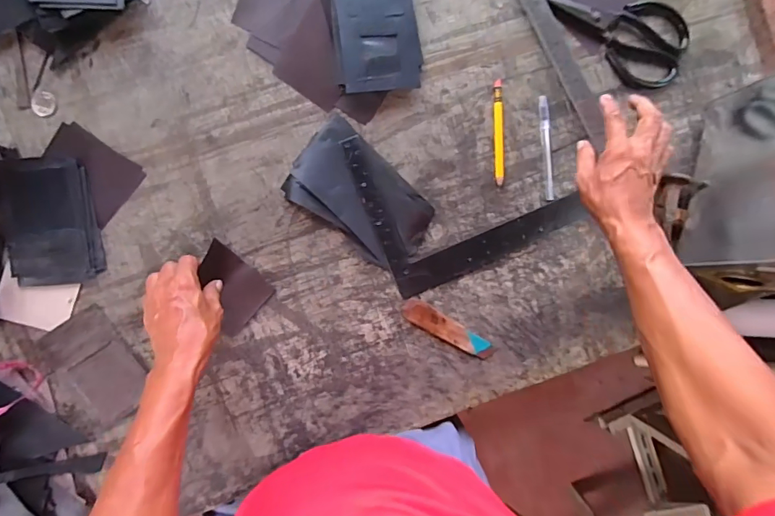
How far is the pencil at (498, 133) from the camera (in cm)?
53.7
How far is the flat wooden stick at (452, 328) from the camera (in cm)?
54.7
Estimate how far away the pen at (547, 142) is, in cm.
54.7
